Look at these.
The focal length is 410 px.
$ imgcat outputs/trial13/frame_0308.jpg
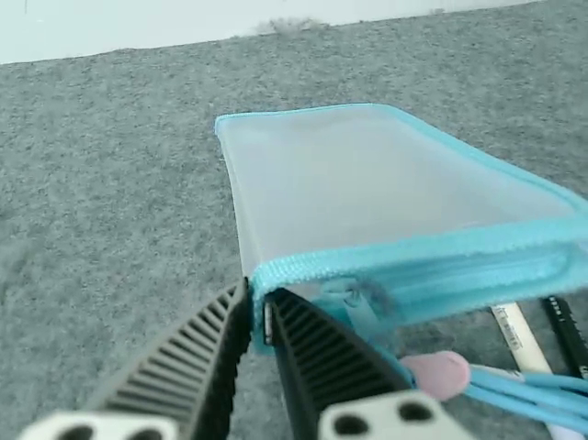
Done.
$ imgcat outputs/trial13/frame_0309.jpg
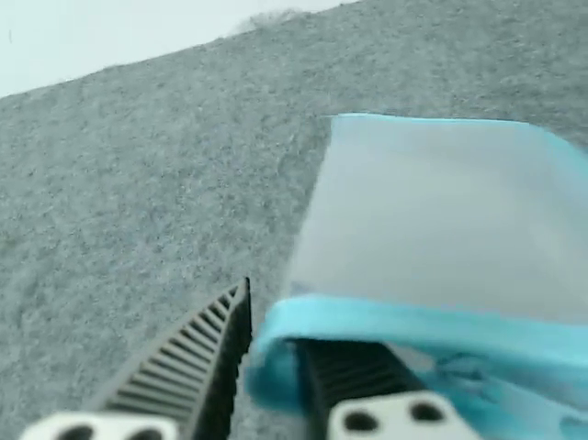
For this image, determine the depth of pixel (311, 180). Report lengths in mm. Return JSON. {"estimate_mm": 271}
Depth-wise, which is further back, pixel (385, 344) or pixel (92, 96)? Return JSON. {"estimate": "pixel (92, 96)"}
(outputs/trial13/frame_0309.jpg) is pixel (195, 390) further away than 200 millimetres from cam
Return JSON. {"estimate": false}
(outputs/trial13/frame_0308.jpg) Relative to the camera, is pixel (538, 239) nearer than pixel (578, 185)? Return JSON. {"estimate": true}
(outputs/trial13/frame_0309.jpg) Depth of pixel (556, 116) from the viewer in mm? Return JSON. {"estimate_mm": 271}
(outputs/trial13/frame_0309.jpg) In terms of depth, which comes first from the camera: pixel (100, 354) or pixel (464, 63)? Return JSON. {"estimate": "pixel (100, 354)"}
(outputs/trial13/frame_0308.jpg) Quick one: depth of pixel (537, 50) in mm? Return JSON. {"estimate_mm": 365}
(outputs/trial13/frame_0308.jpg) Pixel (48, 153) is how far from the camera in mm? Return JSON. {"estimate_mm": 310}
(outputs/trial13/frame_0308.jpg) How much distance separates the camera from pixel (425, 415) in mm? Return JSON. {"estimate_mm": 72}
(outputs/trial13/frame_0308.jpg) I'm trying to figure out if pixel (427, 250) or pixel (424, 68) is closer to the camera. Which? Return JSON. {"estimate": "pixel (427, 250)"}
